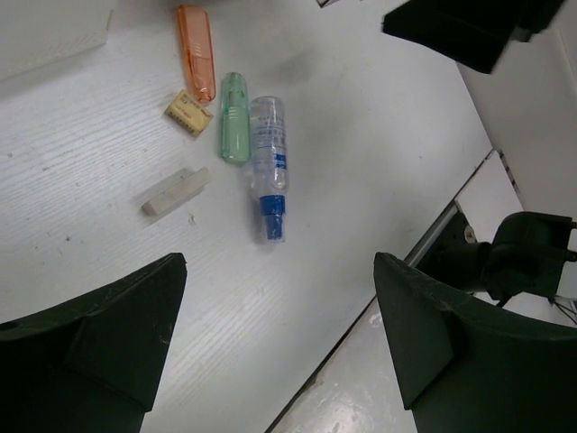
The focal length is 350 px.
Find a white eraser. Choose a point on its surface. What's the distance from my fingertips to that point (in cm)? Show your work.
Where the fingertips would meet: at (277, 260), depth: about 14.9 cm
White eraser: at (189, 187), depth: about 27.2 cm
Forward = object depth - fingertip depth = 27.2 - 14.9 = 12.3 cm
Right of the fingertips: about -7.2 cm
Down from the fingertips: about -4.3 cm
Distance = sqrt(forward^2 + right^2 + down^2) = sqrt(12.3^2 + (-7.2)^2 + (-4.3)^2) = 14.9 cm
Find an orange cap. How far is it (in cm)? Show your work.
Pixel: (193, 18)
Edges: (183, 55), (211, 51)
Span in the image = sqrt((211 - 183)^2 + (55 - 51)^2) = 28 px
Actual span: about 2.5 cm
Distance from the camera = focal length * actual span / span in the image = 350 * 2.5 / 28 = 31.2 cm
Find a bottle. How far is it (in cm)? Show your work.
Pixel: (267, 108)
Edges: (265, 96), (274, 241)
Span in the image = sqrt((274 - 265)^2 + (241 - 96)^2) = 145 px
Actual span: about 13.1 cm
Distance from the camera = focal length * actual span / span in the image = 350 * 13.1 / 145 = 31.6 cm
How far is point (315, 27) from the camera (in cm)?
40.9
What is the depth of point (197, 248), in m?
0.287
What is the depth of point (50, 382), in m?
0.068
